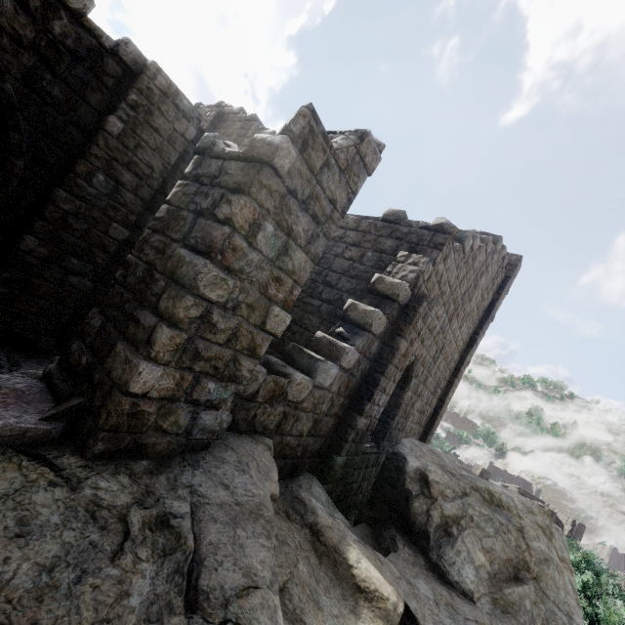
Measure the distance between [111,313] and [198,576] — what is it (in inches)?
93.0

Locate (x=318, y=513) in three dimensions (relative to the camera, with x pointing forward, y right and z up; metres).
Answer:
(4.05, 0.08, -2.60)

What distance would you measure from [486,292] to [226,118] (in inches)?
611

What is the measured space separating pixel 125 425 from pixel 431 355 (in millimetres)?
10364

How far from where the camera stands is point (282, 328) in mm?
3662

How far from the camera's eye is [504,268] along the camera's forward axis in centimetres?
1482

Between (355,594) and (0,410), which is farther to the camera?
(355,594)

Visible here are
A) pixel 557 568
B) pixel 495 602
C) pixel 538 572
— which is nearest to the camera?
pixel 495 602

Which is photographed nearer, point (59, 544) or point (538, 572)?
point (59, 544)

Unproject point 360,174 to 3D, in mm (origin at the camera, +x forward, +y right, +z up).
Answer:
(3809, 589, 1684)

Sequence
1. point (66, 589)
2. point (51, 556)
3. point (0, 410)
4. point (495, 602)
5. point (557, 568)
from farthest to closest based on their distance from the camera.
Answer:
1. point (557, 568)
2. point (495, 602)
3. point (0, 410)
4. point (51, 556)
5. point (66, 589)

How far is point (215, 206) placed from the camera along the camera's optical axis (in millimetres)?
2953

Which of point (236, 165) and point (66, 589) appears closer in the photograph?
point (66, 589)

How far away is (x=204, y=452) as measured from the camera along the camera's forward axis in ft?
11.3

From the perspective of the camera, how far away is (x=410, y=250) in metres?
8.23

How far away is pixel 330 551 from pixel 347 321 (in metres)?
4.02

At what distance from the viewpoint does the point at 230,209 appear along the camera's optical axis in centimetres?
282

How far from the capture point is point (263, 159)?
2818mm

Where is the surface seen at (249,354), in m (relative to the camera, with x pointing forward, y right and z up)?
(3.48, -0.70, -0.47)

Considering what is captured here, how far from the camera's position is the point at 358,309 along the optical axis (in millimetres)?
6559

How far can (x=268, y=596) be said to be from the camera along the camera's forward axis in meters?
2.13

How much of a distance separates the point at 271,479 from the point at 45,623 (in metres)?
2.43

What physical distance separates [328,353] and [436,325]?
5.57 meters
